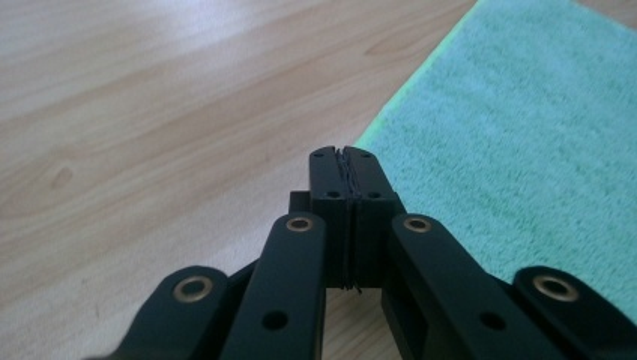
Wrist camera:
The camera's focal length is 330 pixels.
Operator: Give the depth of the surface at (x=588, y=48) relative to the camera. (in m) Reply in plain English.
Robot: Seen from the camera, the surface at (x=588, y=48) lies at a depth of 0.201 m.
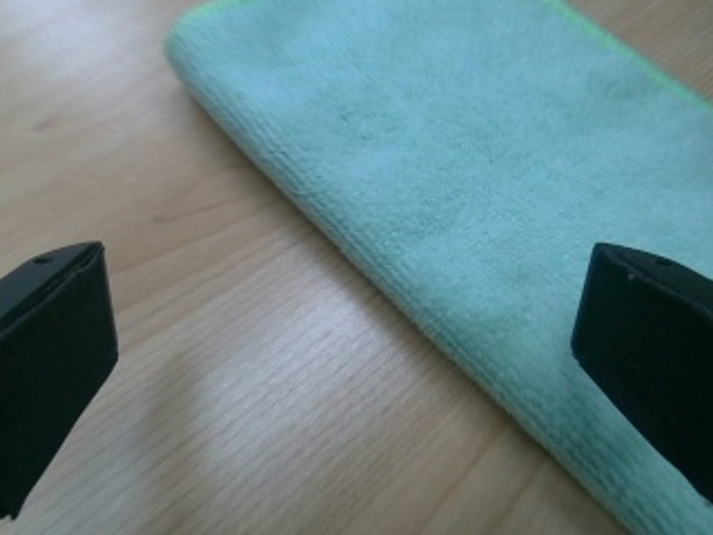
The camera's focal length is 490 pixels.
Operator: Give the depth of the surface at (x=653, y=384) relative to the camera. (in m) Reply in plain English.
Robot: Seen from the camera, the surface at (x=653, y=384) lies at a depth of 0.075 m.
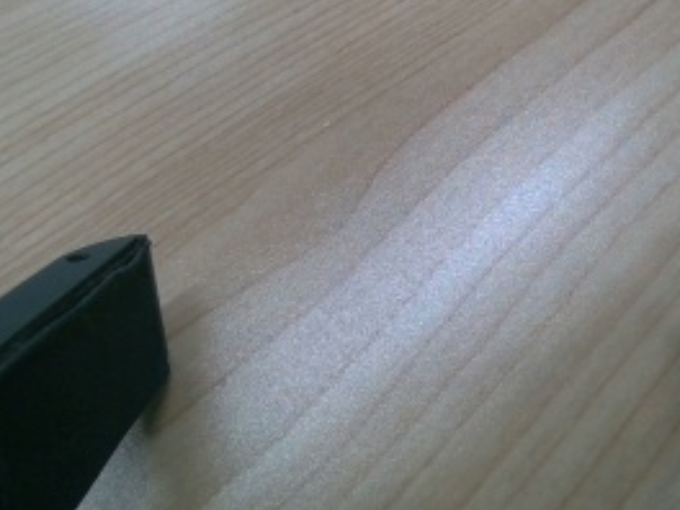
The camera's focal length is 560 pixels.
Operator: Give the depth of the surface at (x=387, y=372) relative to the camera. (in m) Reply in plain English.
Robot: Seen from the camera, the surface at (x=387, y=372) lies at a depth of 0.094 m.
